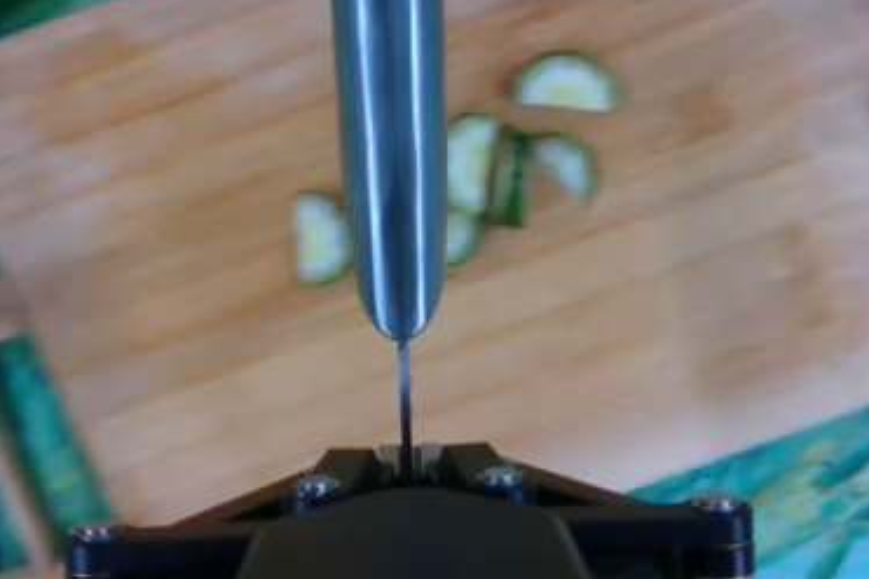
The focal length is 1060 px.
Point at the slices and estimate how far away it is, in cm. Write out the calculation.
Pixel: (467, 179)
Edge pixels: (460, 210), (476, 115)
Apparent size = √((476 - 460)² + (210 - 115)²) = 96 px
Real size ≈ 3.4 cm
Distance from the camera = focal length · real size / apparent size = 1060 · 3.4 / 96 = 37.5 cm
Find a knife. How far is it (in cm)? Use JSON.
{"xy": [389, 36], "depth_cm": 15.2}
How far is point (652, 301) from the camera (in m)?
0.395
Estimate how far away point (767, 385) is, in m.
0.403
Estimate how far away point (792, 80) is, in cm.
38.1
